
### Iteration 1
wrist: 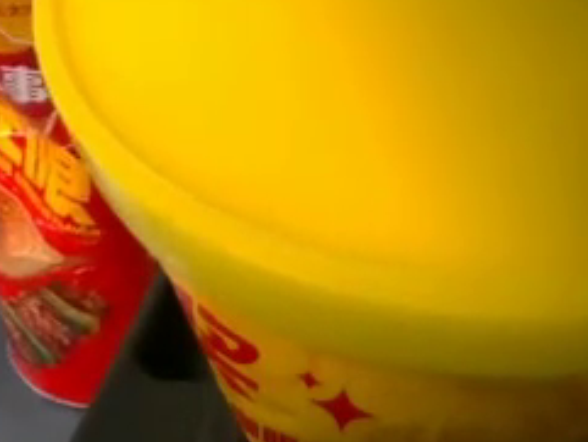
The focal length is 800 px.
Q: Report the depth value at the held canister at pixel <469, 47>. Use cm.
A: Estimated at 5.6 cm.
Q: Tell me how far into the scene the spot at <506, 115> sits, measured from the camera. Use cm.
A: Approximately 5.3 cm.

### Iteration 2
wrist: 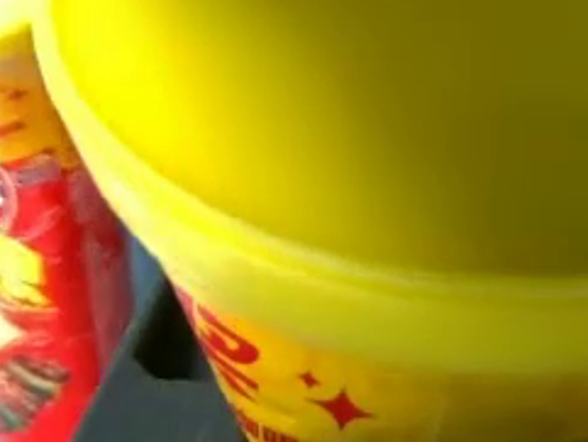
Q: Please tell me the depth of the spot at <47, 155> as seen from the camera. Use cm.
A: 20.3 cm from the camera.
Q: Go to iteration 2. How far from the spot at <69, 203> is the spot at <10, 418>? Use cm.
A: About 12.3 cm.

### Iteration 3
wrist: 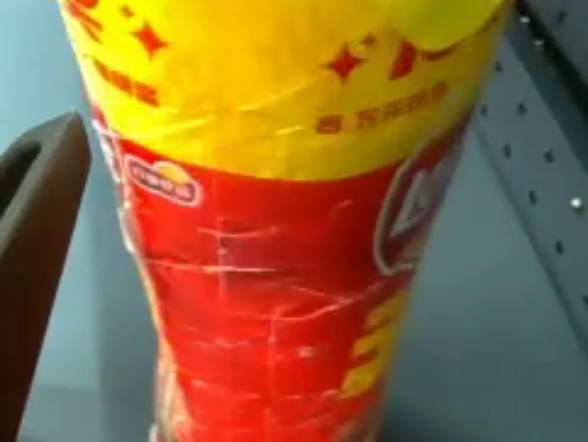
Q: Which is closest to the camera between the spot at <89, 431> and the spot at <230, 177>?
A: Going with the spot at <230, 177>.
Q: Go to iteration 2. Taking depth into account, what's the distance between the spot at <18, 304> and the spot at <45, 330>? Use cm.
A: Roughly 1.6 cm.
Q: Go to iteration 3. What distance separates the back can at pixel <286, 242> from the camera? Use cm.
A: I'd say 11.5 cm.
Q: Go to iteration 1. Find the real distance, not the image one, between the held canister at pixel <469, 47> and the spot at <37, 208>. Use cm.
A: approx 17.6 cm
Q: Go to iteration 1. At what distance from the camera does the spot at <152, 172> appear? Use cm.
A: Close to 5.1 cm.
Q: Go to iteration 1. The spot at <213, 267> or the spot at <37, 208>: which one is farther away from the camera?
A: Farther: the spot at <37, 208>
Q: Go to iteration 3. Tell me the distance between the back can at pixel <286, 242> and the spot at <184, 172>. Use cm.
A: They're about 1.9 cm apart.
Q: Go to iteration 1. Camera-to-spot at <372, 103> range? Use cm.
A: That's 5.4 cm.
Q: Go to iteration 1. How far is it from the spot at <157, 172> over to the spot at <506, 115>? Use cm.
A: Somewhere around 2.3 cm.
